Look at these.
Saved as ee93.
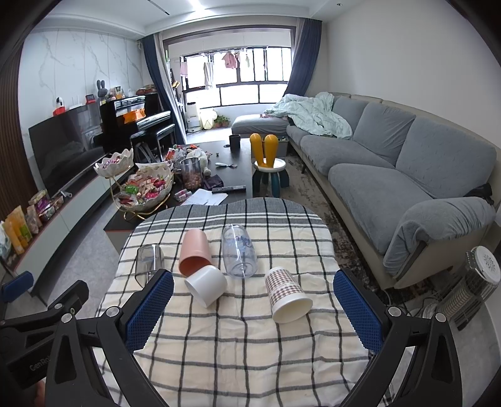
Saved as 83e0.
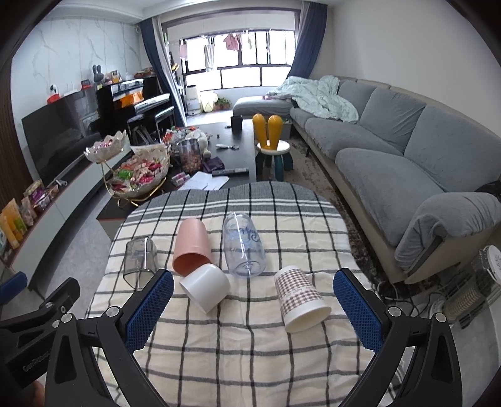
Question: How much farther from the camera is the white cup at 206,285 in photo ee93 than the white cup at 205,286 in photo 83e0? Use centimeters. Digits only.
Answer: 5.6

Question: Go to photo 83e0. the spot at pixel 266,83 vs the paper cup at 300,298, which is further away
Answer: spot at pixel 266,83

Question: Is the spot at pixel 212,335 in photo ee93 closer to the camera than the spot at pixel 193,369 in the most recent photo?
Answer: no

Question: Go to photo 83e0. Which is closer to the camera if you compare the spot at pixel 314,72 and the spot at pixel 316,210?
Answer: spot at pixel 316,210

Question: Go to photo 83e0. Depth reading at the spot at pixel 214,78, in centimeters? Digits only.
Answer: 361.8

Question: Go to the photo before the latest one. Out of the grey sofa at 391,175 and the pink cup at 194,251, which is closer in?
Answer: pink cup

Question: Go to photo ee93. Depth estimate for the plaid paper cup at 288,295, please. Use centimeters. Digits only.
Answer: 29.5

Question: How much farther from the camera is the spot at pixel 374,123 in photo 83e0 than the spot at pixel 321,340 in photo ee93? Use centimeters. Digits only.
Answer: 105.9

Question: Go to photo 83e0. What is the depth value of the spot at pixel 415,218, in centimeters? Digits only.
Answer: 42.7

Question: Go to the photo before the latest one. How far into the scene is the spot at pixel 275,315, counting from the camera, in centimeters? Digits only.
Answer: 29.0

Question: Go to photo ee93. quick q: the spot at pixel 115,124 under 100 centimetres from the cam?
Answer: no

